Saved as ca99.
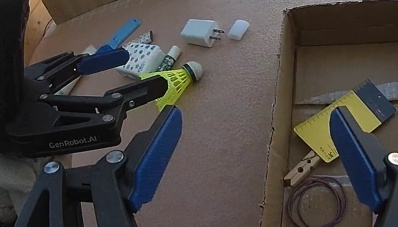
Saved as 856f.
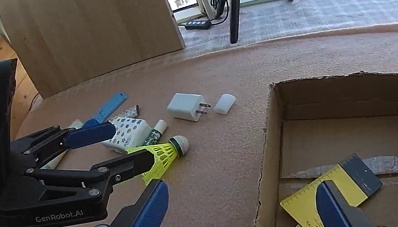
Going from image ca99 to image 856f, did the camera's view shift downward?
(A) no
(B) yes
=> (A)
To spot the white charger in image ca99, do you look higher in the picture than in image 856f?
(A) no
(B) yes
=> (B)
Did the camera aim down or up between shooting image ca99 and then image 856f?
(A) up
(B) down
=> (A)
